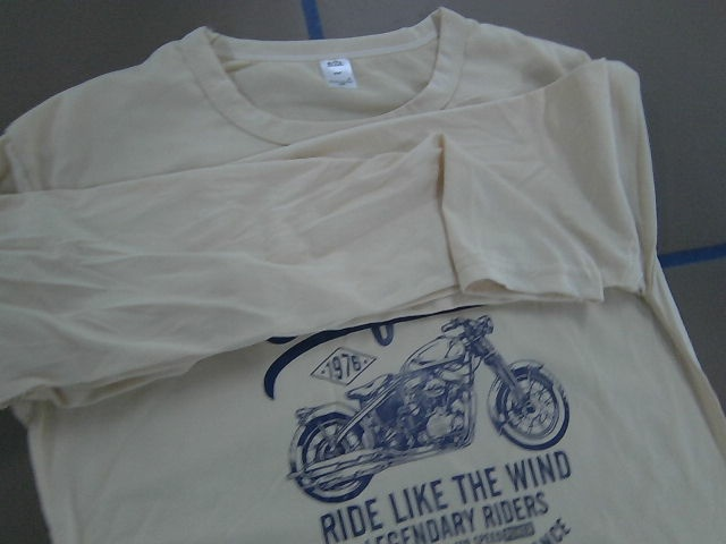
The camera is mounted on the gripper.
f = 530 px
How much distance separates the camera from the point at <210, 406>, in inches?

11.4 inches

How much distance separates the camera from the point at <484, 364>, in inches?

12.5 inches

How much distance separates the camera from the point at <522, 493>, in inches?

12.1 inches

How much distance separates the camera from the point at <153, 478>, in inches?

10.8 inches

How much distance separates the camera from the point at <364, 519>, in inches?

11.4 inches

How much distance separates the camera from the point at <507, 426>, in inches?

12.4 inches

